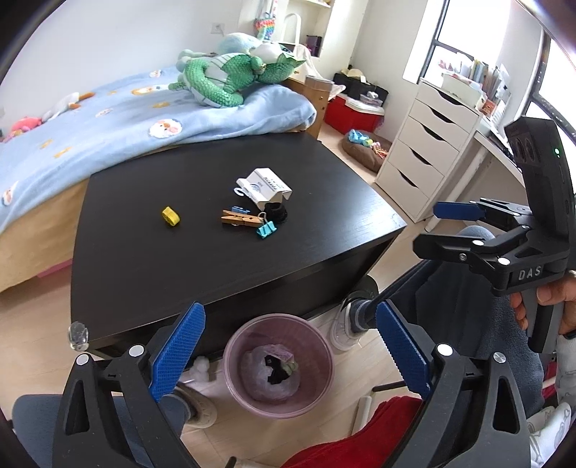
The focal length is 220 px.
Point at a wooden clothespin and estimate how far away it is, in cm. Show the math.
Pixel: (229, 216)
Opposite edges: (222, 216), (263, 223)
Apparent size = sqrt((263 - 222)^2 + (223 - 216)^2) = 42 px
Actual size: about 6.2 cm
Distance from the camera = focal length * actual size / apparent size = 220 * 6.2 / 42 = 32.5 cm
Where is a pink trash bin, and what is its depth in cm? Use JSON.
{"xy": [292, 332], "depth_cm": 46.6}
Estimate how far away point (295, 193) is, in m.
0.391
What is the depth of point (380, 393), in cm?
52.1
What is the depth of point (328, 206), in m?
0.386
